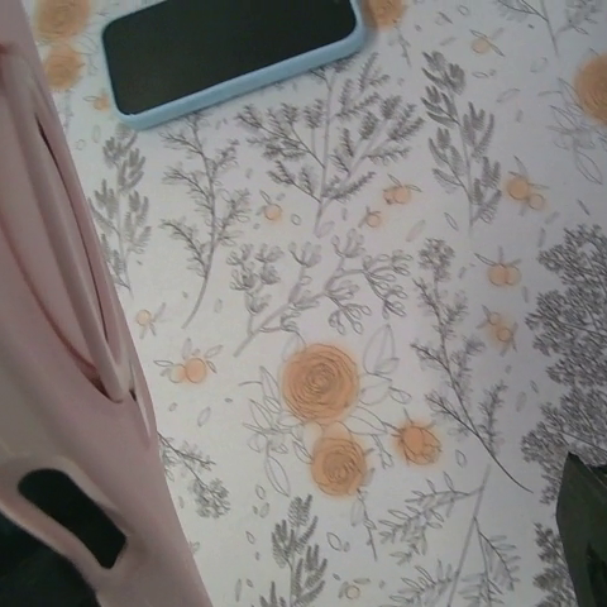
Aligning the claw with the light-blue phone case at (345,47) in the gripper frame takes 1.4 cm left and 7.4 cm up.
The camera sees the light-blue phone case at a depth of 30.3 cm.
